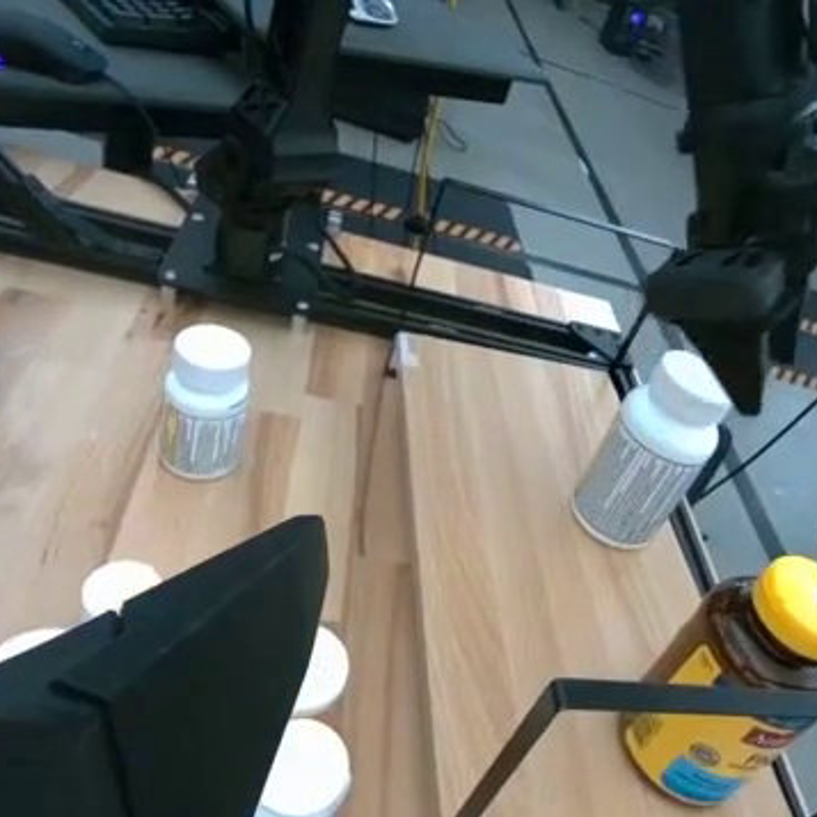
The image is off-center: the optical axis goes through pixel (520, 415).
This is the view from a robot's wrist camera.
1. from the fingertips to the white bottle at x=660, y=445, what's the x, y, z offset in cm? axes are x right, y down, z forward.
(8.0, -0.1, 35.6)
